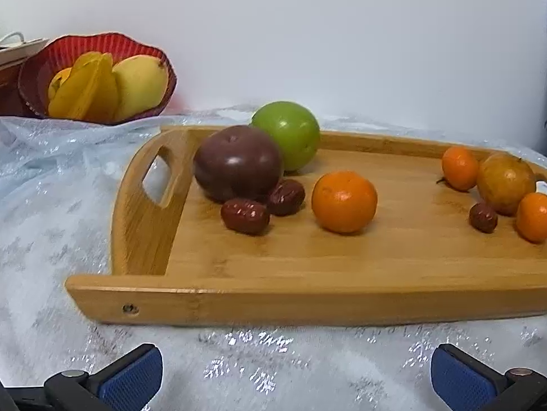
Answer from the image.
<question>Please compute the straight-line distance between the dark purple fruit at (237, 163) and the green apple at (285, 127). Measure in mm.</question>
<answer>68 mm</answer>
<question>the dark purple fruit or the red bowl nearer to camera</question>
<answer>The dark purple fruit</answer>
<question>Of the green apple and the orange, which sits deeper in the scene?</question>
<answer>The green apple</answer>
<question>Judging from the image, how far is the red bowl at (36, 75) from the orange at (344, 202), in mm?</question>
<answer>470 mm</answer>
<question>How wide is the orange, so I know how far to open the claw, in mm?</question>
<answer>42 mm</answer>
